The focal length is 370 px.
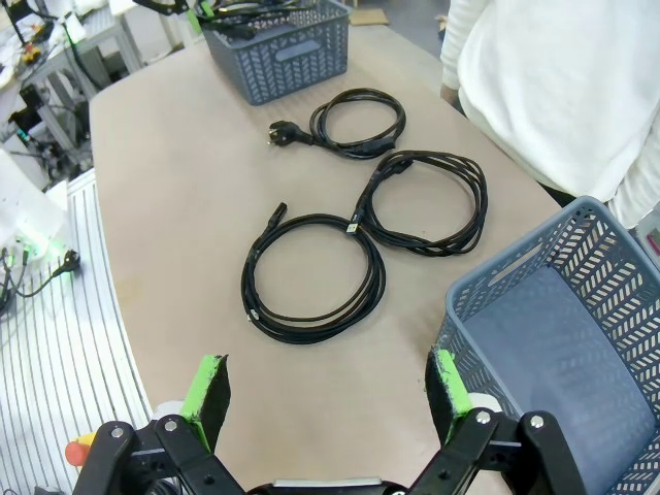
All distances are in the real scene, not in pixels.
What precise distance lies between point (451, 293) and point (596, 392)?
25.5 centimetres

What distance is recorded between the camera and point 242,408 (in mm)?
369

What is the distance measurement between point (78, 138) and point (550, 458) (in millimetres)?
2475

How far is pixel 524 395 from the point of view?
1.135 feet

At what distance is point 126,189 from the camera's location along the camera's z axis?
0.544 meters

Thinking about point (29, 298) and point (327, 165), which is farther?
point (29, 298)

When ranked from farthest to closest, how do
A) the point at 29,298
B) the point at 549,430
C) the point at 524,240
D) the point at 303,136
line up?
the point at 29,298
the point at 303,136
the point at 524,240
the point at 549,430

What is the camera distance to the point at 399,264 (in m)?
0.442

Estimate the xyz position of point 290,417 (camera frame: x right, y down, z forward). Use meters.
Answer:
(-0.041, 0.168, 0.362)

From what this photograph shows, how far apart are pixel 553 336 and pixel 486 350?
0.089 meters

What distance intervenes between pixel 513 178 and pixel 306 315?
0.355 metres

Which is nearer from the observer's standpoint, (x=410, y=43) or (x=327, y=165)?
(x=327, y=165)

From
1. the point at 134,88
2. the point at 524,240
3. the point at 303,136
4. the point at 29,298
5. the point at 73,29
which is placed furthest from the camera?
the point at 73,29

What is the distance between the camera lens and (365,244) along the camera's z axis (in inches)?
17.40

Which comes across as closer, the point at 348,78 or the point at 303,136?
the point at 303,136

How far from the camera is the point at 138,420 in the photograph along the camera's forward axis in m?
0.495

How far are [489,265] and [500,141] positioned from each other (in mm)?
317

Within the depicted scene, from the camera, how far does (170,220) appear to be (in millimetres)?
502

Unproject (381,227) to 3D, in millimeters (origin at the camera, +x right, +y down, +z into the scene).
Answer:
(62, -34, 449)

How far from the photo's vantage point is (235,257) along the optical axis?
46.3cm

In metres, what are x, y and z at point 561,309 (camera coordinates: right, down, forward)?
(0.280, 0.066, 0.388)

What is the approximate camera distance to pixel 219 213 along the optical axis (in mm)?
501

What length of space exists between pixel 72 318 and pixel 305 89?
0.619 meters
